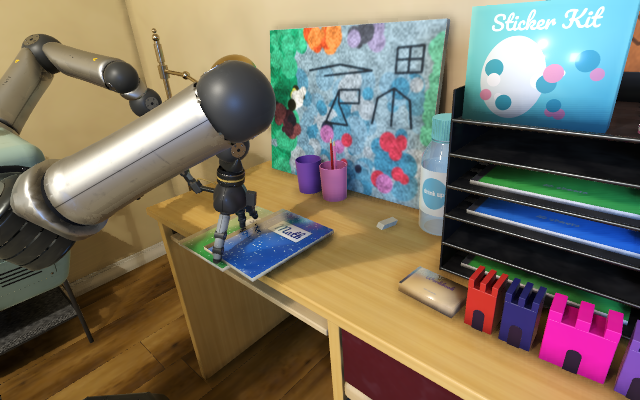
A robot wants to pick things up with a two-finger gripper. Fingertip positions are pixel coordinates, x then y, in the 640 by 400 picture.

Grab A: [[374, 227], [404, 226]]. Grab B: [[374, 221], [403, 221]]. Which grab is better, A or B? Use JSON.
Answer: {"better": "B", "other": "slips"}

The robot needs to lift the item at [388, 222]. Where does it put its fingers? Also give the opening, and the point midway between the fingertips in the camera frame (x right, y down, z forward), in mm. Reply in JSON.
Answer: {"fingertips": [[381, 218], [398, 229]], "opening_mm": 66, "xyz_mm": [176, 60, 951]}

